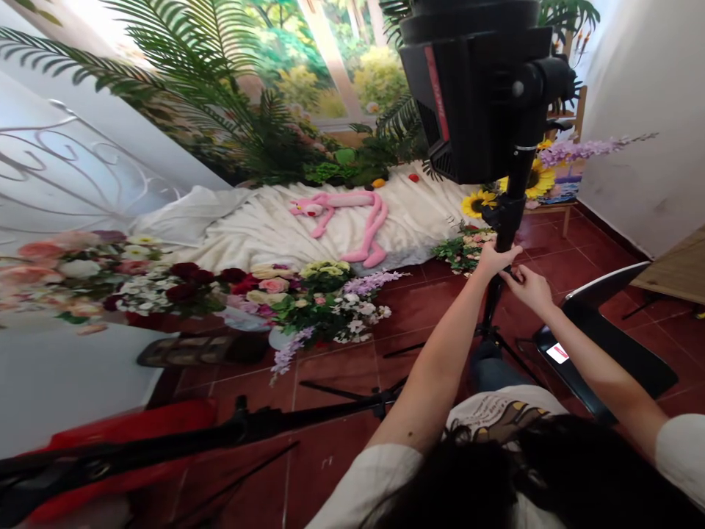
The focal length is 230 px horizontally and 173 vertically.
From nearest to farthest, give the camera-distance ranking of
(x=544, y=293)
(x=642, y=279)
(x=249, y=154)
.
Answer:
(x=544, y=293) → (x=642, y=279) → (x=249, y=154)

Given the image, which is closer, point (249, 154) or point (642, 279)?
point (642, 279)

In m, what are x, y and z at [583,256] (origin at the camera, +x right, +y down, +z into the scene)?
(2.033, -0.105, 1.557)

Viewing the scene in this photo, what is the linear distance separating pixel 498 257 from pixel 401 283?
179.4 cm

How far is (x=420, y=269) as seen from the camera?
199.0 centimetres

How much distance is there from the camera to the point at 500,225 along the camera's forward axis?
294mm

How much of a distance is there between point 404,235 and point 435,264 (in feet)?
1.49

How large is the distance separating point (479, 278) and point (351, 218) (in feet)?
5.61

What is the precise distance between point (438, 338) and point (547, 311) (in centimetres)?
20.9

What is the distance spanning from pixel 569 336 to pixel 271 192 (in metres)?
2.94

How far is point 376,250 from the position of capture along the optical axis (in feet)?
5.59

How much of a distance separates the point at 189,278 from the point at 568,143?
65.59 inches

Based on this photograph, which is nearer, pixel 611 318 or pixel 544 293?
pixel 544 293

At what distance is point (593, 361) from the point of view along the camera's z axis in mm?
240

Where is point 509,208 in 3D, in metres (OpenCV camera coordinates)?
(0.189, -0.100, 0.258)

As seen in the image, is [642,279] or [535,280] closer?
[535,280]

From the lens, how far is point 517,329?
4.620 feet

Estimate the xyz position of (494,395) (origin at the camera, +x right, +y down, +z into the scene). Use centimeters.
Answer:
(21.9, 30.0, 34.2)

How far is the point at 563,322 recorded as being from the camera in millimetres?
288

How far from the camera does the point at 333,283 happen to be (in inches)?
60.04

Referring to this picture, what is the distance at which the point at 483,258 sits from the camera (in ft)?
1.28

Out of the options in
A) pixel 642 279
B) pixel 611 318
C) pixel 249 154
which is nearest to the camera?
pixel 642 279

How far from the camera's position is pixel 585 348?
25.3 cm
